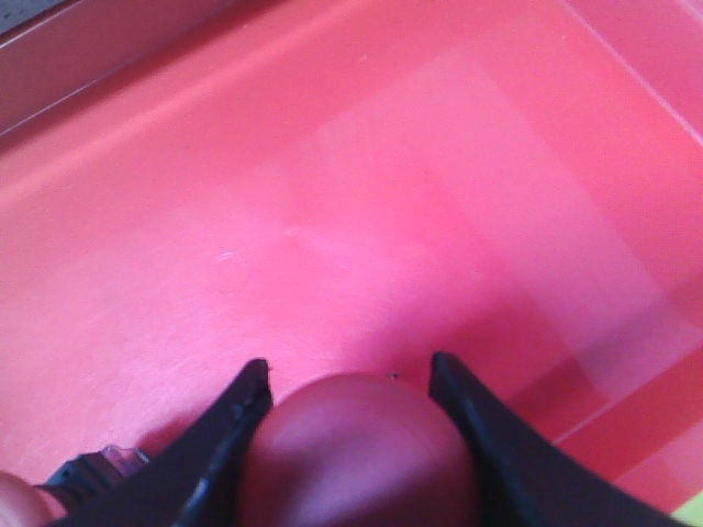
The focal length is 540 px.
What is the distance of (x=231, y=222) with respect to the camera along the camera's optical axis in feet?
0.692

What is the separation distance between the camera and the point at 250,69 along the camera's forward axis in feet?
0.761

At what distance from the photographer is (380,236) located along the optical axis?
202mm

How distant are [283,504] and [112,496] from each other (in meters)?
0.026

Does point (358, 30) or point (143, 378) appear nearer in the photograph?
point (143, 378)

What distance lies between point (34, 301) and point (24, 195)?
1.82 inches

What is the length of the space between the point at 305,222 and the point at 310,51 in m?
0.078

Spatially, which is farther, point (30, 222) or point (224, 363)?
point (30, 222)

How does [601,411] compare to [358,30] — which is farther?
[358,30]

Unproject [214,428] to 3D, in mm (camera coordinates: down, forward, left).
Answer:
(28, 86, 21)

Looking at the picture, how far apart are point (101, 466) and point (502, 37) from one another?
213 mm

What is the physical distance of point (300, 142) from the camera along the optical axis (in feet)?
0.717

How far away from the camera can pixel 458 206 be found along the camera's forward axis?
202mm

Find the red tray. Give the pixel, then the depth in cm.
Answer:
(363, 187), 20.9 cm

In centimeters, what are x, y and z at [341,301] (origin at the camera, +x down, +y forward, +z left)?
(1.8, 19.6, 0.2)

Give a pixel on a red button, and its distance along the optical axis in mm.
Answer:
(357, 445), 86 mm

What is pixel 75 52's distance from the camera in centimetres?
21.3

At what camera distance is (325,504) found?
0.271 ft

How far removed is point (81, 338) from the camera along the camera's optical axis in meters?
0.202
